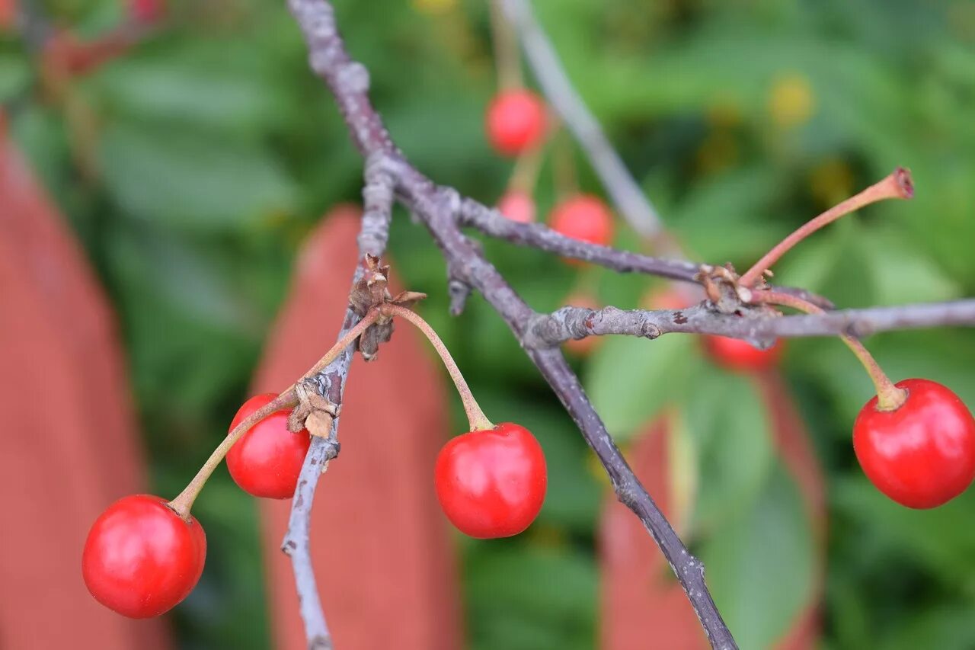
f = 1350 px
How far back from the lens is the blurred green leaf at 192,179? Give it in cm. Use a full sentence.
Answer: Measured from the camera, the blurred green leaf at 192,179 is 26.0 cm away.
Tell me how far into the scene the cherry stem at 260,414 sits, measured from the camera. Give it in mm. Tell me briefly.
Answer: The depth of the cherry stem at 260,414 is 99 mm.
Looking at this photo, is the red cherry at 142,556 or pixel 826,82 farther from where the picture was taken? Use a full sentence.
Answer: Seen from the camera, of the red cherry at 142,556 and pixel 826,82 the further one is pixel 826,82.
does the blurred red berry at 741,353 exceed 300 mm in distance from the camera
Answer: No
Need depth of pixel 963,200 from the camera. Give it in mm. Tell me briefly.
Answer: The z-distance from the camera to pixel 963,200 is 246 mm.
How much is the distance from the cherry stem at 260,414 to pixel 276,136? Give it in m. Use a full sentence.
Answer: The distance from the cherry stem at 260,414 to pixel 276,136 is 0.241 m.
